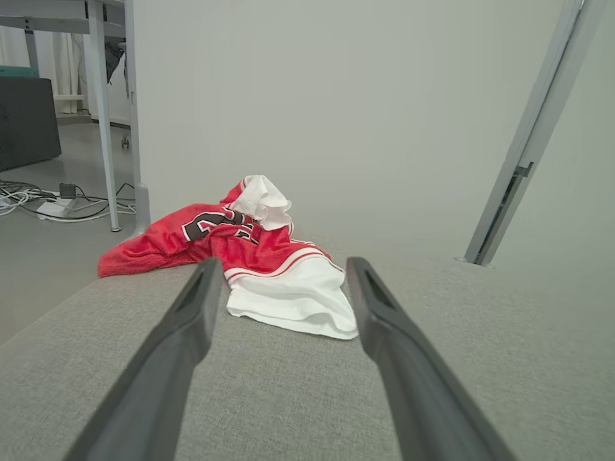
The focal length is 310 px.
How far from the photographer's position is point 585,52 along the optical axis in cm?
63.6

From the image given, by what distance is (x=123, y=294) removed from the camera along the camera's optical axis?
1.023ft

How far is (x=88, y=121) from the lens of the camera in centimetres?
325.2

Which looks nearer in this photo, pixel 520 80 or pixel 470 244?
pixel 520 80

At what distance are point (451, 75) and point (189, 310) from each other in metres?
0.799

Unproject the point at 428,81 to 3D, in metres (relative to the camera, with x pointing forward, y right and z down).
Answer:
(0.718, 0.268, -0.331)

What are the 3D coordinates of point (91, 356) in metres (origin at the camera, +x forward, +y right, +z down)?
(0.234, -0.172, 0.101)

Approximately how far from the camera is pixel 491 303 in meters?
0.377

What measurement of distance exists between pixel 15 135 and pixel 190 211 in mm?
1956

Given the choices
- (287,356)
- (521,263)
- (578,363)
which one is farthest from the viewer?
(521,263)

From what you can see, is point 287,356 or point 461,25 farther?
point 461,25

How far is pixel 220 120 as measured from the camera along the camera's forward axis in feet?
2.822

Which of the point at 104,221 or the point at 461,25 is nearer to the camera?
the point at 461,25

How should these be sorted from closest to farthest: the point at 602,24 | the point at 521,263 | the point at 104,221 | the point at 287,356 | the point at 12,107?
the point at 287,356
the point at 602,24
the point at 521,263
the point at 104,221
the point at 12,107

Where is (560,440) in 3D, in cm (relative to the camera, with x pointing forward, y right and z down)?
(21.9, 18.4, 15.3)

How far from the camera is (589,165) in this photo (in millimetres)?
703

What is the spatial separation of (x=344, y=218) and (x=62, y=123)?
3.401 m

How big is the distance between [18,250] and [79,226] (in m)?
0.249

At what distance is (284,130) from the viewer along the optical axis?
83.2cm

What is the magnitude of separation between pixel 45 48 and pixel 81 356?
3569 millimetres

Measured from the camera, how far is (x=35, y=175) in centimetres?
165.3

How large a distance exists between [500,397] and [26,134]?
233.9 centimetres

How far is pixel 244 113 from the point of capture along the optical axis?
0.838 meters
